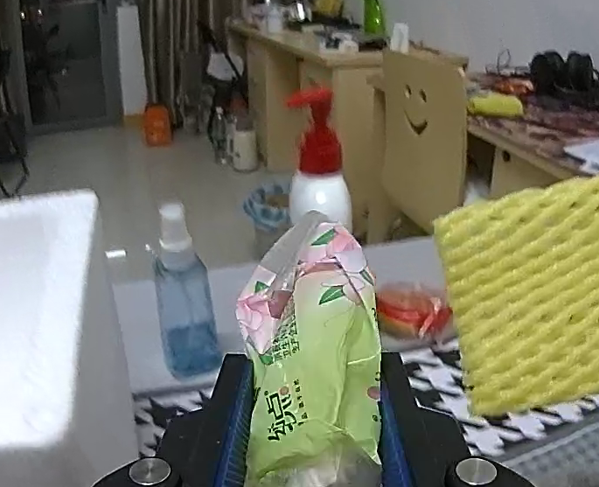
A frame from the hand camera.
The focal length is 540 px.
less depth (pixel (581,102) vs pixel (514,37)) = pixel (581,102)
pixel (166,41) depth (from camera) (m) = 3.37
depth at pixel (15,474) (m) = 0.13
camera depth of pixel (491,56) (m) = 1.76
